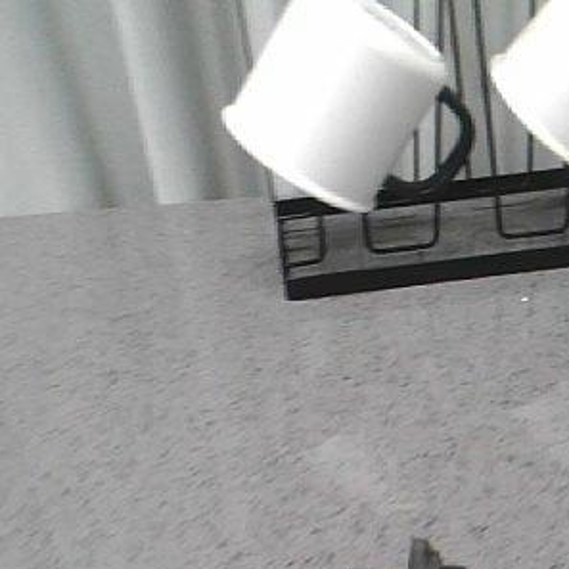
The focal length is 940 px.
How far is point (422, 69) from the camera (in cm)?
46.7
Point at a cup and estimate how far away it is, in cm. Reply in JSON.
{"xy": [332, 100], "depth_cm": 46.2}
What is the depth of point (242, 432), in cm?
44.0
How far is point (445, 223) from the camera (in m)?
0.633
